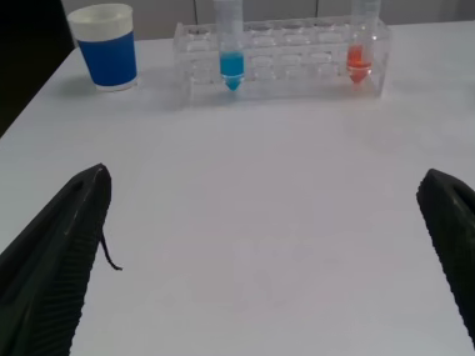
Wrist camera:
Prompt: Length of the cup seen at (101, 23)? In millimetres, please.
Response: 104 mm.

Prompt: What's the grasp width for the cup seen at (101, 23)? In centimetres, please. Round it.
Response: 6 cm.

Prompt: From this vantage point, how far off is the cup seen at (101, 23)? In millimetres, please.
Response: 460 mm.

